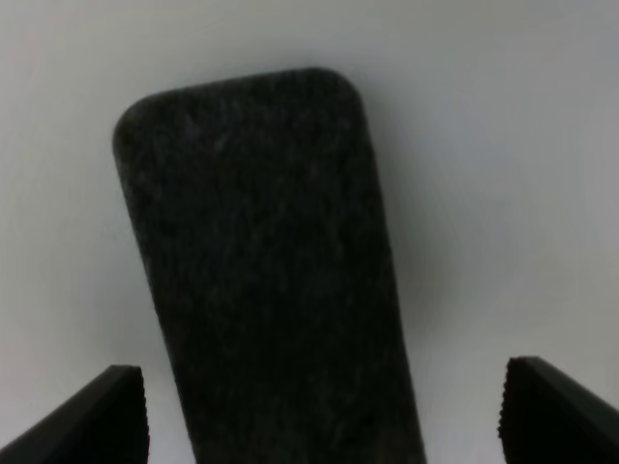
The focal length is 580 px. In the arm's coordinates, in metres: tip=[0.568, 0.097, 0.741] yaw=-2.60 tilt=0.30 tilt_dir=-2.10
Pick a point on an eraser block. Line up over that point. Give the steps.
Eraser block: at (261, 270)
Spot straight below the gripper: (331, 378)
Offset right in the picture ≈ -0.015 m
Offset up in the picture ≈ 0.026 m
Picture right, in the arm's axes = (cos(yaw), sin(yaw)) = (cos(-2.60), sin(-2.60)) = (-0.857, -0.516)
Picture up, in the arm's axes = (-sin(yaw), cos(yaw)) = (0.516, -0.857)
Move = offset right × picture right + offset up × picture up = -0.015 × (-0.857, -0.516) + 0.026 × (0.516, -0.857) = (0.026, -0.015) m
Goal = tip + move = (0.568, 0.097) + (0.026, -0.015) = (0.594, 0.082) m
Length of the move = √(0.026² + (-0.015)²) = 0.030 m
Lined up before the move (within 0.02 m)? 0.030 ≥ 0.02, so no
